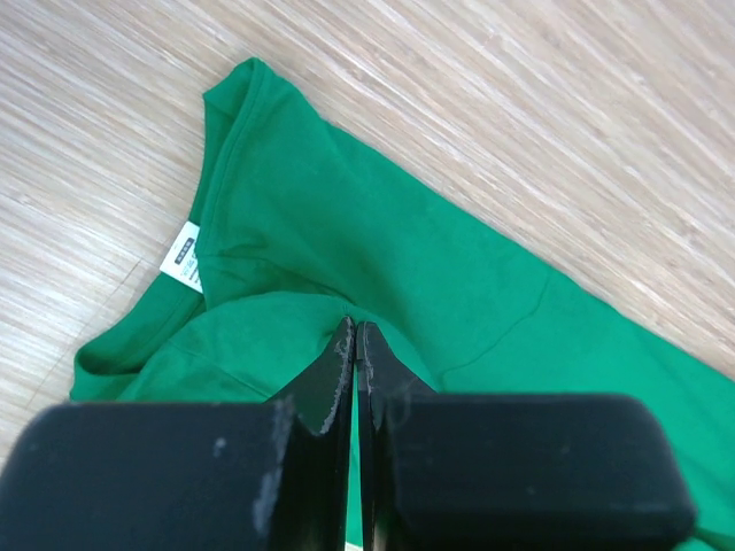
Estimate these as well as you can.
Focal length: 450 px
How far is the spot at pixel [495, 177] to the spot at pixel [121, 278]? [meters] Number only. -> 0.228
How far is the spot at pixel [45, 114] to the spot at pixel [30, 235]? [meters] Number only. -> 0.063
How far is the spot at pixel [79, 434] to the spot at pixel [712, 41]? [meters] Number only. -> 0.409
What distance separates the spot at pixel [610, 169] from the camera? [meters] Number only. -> 0.300
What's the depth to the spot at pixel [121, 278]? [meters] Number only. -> 0.245
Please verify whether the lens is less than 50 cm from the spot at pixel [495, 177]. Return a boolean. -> True
